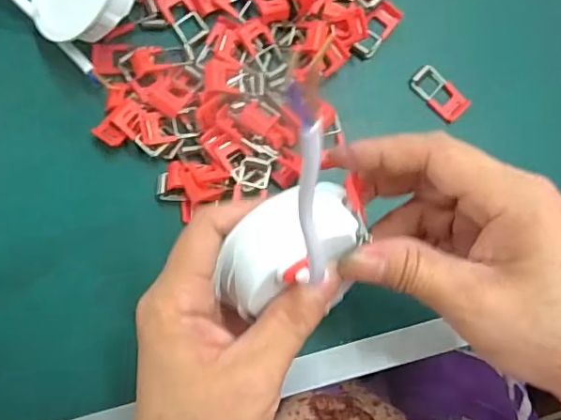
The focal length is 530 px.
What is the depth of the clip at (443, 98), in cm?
32.9
